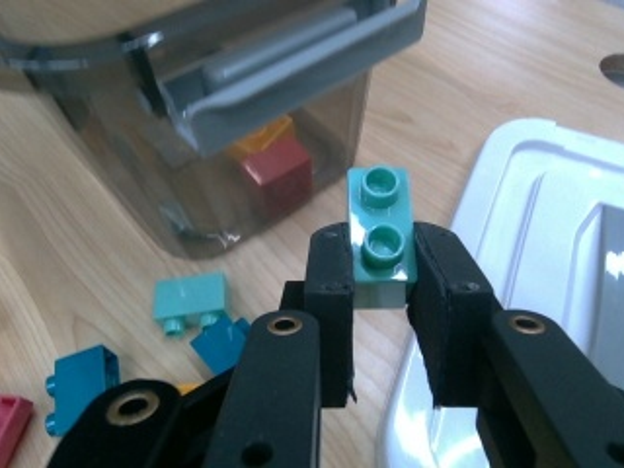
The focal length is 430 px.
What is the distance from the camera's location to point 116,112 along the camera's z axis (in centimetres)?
12.2

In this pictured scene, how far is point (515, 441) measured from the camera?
0.064 meters

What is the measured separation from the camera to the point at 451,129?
0.890ft

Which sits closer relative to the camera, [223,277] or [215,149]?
[215,149]

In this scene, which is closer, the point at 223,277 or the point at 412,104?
the point at 223,277

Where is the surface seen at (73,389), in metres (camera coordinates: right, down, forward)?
(-0.095, 0.062, 0.176)

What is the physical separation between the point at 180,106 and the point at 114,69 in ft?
0.072

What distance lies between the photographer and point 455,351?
2.95 inches

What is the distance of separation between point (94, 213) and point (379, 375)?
0.591ft

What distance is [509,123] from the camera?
0.255 meters

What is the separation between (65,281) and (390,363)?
16.7 cm

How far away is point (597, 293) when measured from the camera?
18.8 cm

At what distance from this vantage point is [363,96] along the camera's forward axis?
206mm

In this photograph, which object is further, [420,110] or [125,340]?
[420,110]

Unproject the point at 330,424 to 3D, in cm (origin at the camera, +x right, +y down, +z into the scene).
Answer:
(0.8, 7.8, 17.5)

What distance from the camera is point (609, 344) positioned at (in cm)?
17.3

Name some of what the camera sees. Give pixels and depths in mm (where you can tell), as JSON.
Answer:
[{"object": "teal two-stud brick", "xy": [381, 234], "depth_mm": 96}, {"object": "clear plastic bin", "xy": [225, 59]}]
